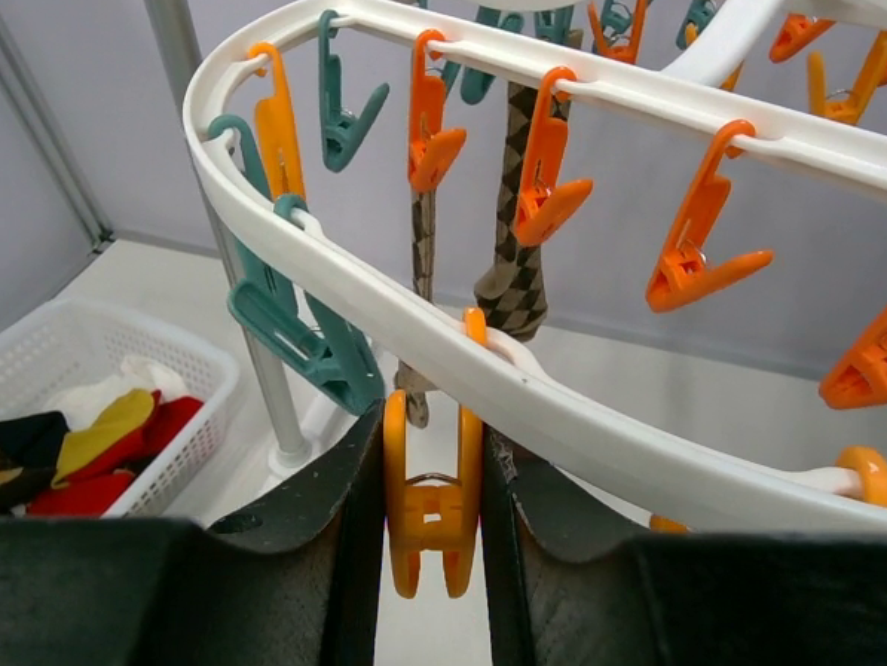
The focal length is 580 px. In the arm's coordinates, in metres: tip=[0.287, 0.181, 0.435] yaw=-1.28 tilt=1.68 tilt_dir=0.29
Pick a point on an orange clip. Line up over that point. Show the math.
Orange clip: at (433, 512)
Where the gripper would land: (434, 409)
Offset right in the picture ≈ 0.001 m
Offset up in the picture ≈ -0.029 m
Picture right, in the arm's axes = (cos(yaw), sin(yaw)) = (cos(-1.28), sin(-1.28)) = (0.287, -0.958)
Picture up, in the arm's axes = (-sin(yaw), cos(yaw)) = (0.958, 0.287)
Move = offset right × picture right + offset up × picture up = 0.001 × (0.287, -0.958) + (-0.029) × (0.958, 0.287) = (-0.027, -0.009) m
New position = tip + move = (0.287, 0.181) + (-0.027, -0.009) = (0.260, 0.172) m
Length of the move = √((-0.027)² + (-0.009)²) = 0.028 m
Lined up to begin with (within 0.02 m)? 0.028 ≥ 0.02, so no
